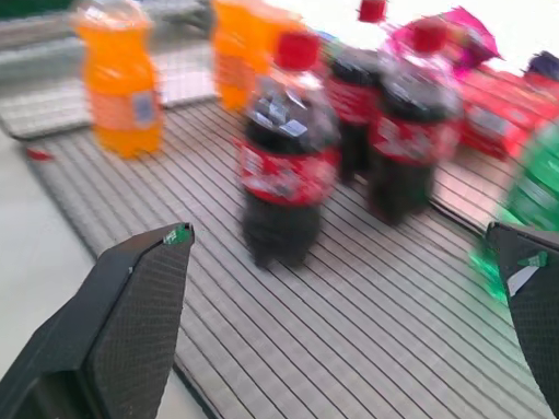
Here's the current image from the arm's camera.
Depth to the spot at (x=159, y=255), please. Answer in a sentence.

The camera is separated from the spot at (x=159, y=255) by 83 millimeters.

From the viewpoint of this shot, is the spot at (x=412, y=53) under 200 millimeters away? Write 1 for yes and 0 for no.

0

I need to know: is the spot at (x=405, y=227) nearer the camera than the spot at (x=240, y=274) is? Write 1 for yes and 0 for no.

0

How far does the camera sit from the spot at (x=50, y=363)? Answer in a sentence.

The estimated depth of the spot at (x=50, y=363) from the camera is 58 millimeters.

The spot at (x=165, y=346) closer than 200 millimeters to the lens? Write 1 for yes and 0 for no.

1

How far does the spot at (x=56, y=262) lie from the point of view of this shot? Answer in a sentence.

The distance from the camera to the spot at (x=56, y=262) is 314 millimeters.

